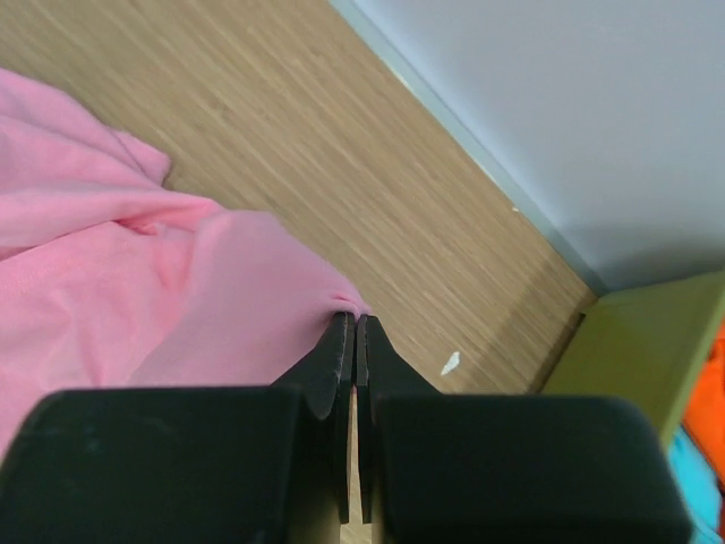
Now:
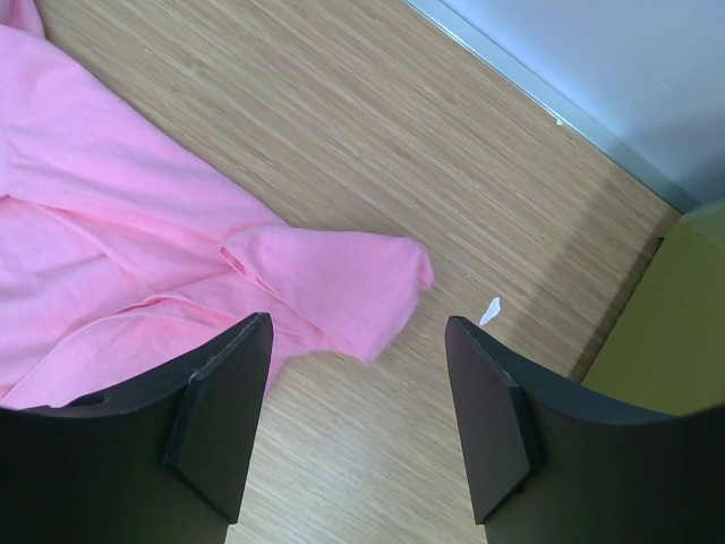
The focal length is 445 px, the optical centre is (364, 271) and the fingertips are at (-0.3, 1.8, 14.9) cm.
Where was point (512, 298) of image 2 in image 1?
[469, 353]
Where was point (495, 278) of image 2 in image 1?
[457, 334]
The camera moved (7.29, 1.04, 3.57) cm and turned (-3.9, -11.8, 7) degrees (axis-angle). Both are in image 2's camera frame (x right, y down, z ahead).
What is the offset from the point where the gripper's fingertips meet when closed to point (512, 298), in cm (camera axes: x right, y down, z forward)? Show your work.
Match in image 1: (469, 353)
Lens distortion: small
Corrected for the turn = (469, 353) rotated by (3.9, 11.8, -7) degrees = (579, 307)
Parallax in x = 579 − 512 = 67 px
Pixels from centre = 579 − 364 = 215 px
Depth = (focal length × move right − pixels from centre × move ahead) / parallax = (445 × 7.29 − 215 × 3.57) / 67 = (3244.05 − 767.55) / 67 = 2476.5 / 67 = 37.0 cm
Right of the camera = (x − centre x) × depth / focal length = (512 − 364) × 37.0 / 445 = 12.3 cm
Down from the camera = (y − centre y) × depth / focal length = (298 − 271) × 37.0 / 445 = 2.2 cm
From the fingertips = (right, down, depth) − fingertips = (12.3, 2.2, 37.0) − (-0.3, 1.8, 14.9) = (12.6, 0.4, 22.1) cm
Between the fingers? no
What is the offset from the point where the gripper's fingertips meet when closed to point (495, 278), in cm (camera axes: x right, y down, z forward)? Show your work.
Match in image 1: (457, 334)
Lens distortion: small
Corrected for the turn = (457, 334) rotated by (3.9, 11.8, -7) degrees = (563, 288)
Parallax in x = 563 − 495 = 68 px
Pixels from centre = 563 − 364 = 199 px
Depth = (focal length × move right − pixels from centre × move ahead) / parallax = (445 × 7.29 − 199 × 3.57) / 68 = (3244.05 − 710.43) / 68 = 2533.62 / 68 = 37.3 cm
Right of the camera = (x − centre x) × depth / focal length = (495 − 364) × 37.3 / 445 = 11.0 cm
Down from the camera = (y − centre y) × depth / focal length = (278 − 271) × 37.3 / 445 = 0.6 cm
From the fingertips = (right, down, depth) − fingertips = (11.0, 0.6, 37.3) − (-0.3, 1.8, 14.9) = (11.3, -1.2, 22.4) cm
Between the fingers? no
